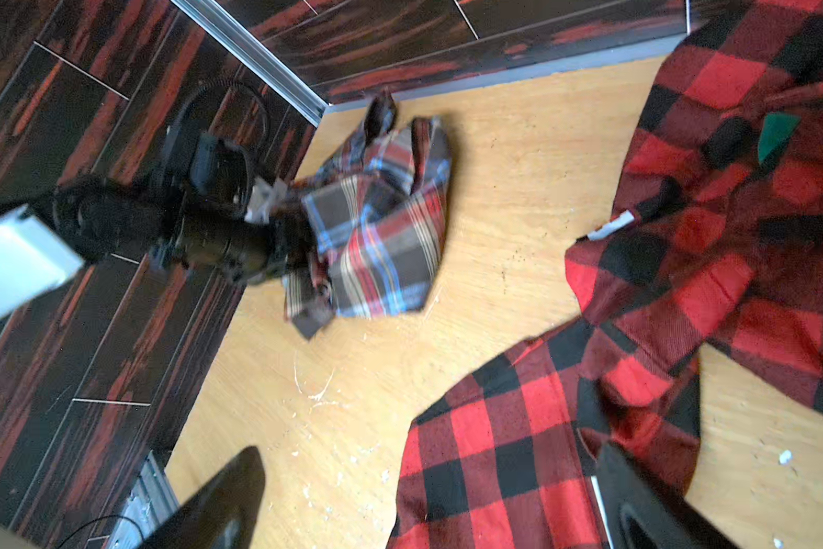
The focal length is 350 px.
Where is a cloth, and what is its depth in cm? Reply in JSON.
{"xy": [372, 197], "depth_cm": 43.3}
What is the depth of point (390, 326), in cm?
42.6
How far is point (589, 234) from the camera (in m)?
0.292
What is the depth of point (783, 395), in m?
0.220
